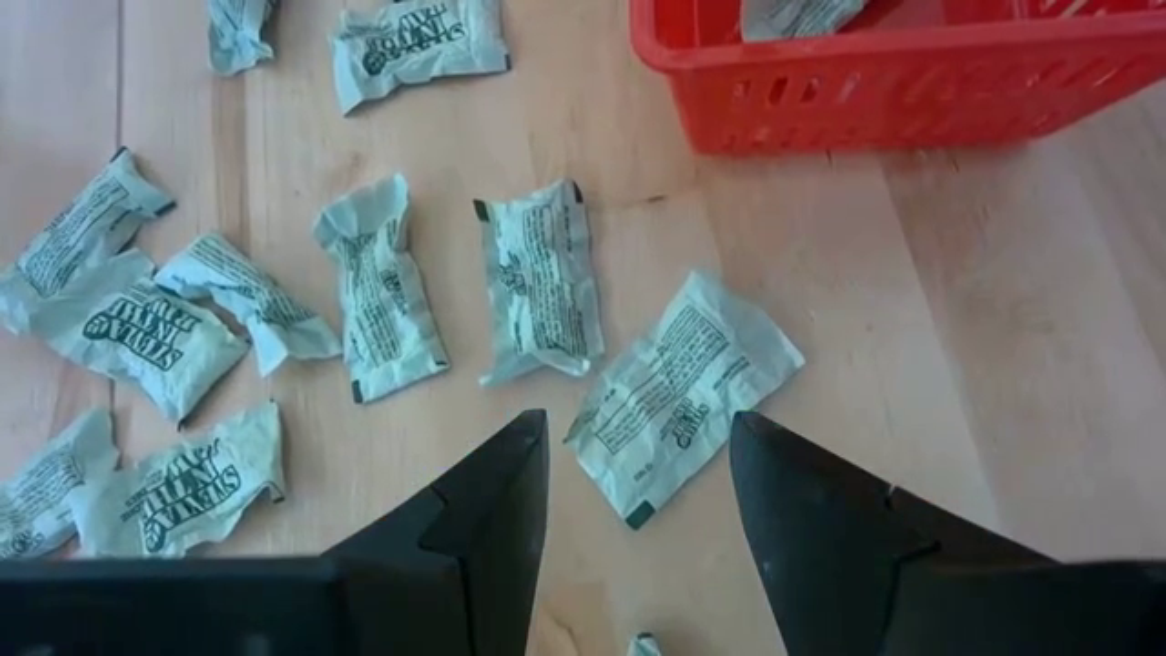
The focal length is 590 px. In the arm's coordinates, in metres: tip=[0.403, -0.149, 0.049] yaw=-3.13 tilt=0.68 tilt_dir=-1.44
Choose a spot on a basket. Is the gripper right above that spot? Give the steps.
Basket: at (940, 71)
Spot straight below the gripper: (645, 458)
Gap right in the picture ~ 0.058 m
Gap up in the picture ~ 0.062 m
Picture right, in the arm's axes = (cos(yaw), sin(yaw)) = (cos(-3.13), sin(-3.13)) = (-1.000, -0.012)
Picture up, in the arm's axes = (-sin(yaw), cos(yaw)) = (0.012, -1.000)
Move = gap right * picture right + gap up * picture up = 0.058 * (-1.000, -0.012) + 0.062 * (0.012, -1.000) = (-0.057, -0.063) m
Goal = tip + move = (0.403, -0.149) + (-0.057, -0.063) = (0.346, -0.212) m
Length of the move = sqrt((-0.057)**2 + (-0.063)**2) = 0.085 m
Lined up (within 0.02 m)? 0.085 >= 0.02, so no
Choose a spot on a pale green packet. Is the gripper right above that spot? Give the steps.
Pale green packet: at (119, 201)
Spot straight below the gripper: (645, 458)
Gap right in the picture ~ -0.154 m
Gap up in the picture ~ 0.077 m
Picture right, in the arm's axes = (cos(yaw), sin(yaw)) = (cos(-3.13), sin(-3.13)) = (-1.000, -0.012)
Picture up, in the arm's axes = (-sin(yaw), cos(yaw)) = (0.012, -1.000)
Move = gap right * picture right + gap up * picture up = -0.154 * (-1.000, -0.012) + 0.077 * (0.012, -1.000) = (0.155, -0.075) m
Goal = tip + move = (0.403, -0.149) + (0.155, -0.075) = (0.558, -0.224) m
Length of the move = sqrt(0.155**2 + (-0.075)**2) = 0.172 m
Lined up (within 0.02 m)? 0.172 >= 0.02, so no
